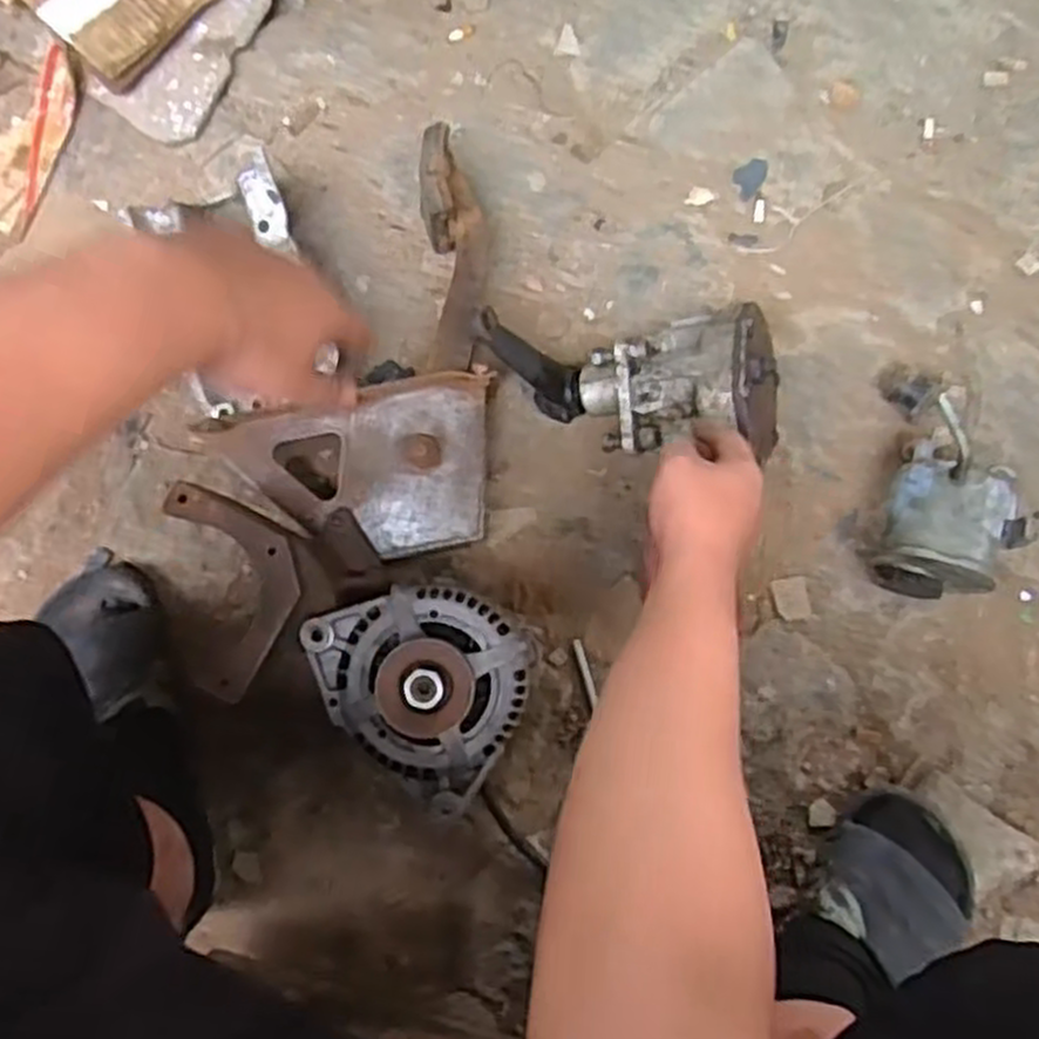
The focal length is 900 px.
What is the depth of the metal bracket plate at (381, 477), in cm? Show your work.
Opposite edges: (199, 436), (489, 375)
Real size ≈ 24.0 cm
Size in the image = √((489 − 199)² + (436 − 375)²) = 296 px
Depth = focal length × real size / size in the image = 900 × 24.0 / 296 = 73.0 cm
